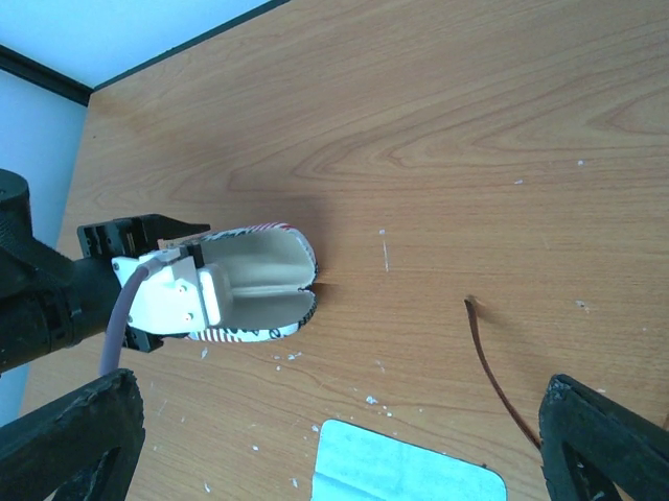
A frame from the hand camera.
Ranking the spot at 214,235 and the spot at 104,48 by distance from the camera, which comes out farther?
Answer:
spot at 104,48
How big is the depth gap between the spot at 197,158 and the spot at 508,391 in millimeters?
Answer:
238
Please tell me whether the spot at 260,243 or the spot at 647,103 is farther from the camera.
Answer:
spot at 260,243
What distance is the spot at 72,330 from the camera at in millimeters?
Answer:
264
